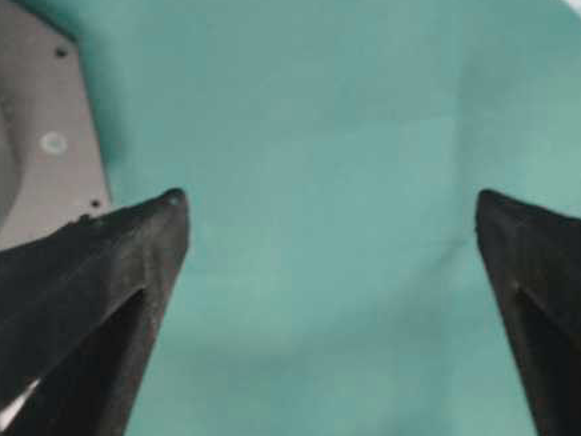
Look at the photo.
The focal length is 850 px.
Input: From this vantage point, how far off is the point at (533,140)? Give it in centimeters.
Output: Depth: 45.3 cm.
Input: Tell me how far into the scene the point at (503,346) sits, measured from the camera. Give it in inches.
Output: Estimated at 20.5 in.
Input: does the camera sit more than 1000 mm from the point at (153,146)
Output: no
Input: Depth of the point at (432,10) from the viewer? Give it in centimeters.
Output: Looks like 41.2 cm.
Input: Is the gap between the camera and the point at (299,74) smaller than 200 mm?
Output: no
